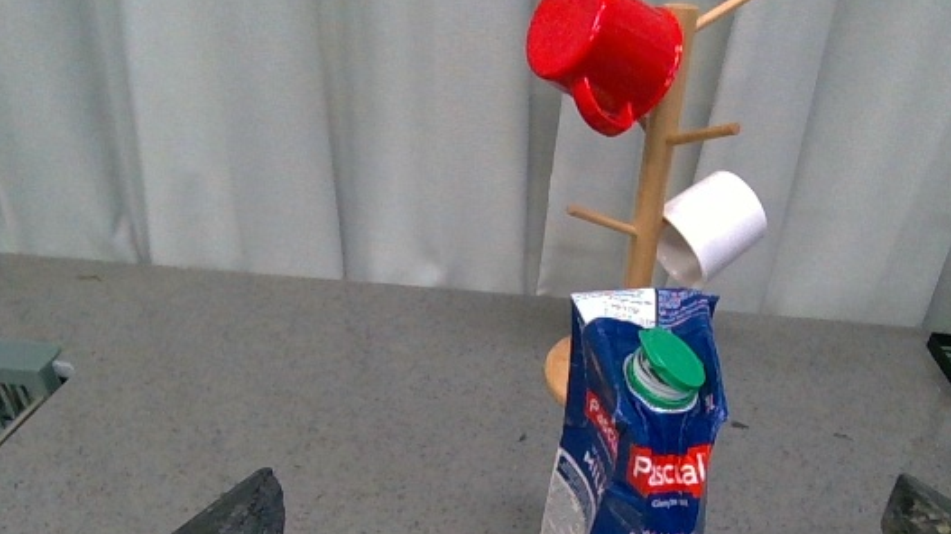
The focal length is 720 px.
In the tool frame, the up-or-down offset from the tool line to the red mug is 2.0 cm up.
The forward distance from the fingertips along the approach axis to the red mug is 36.4 cm.
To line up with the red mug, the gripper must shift right.
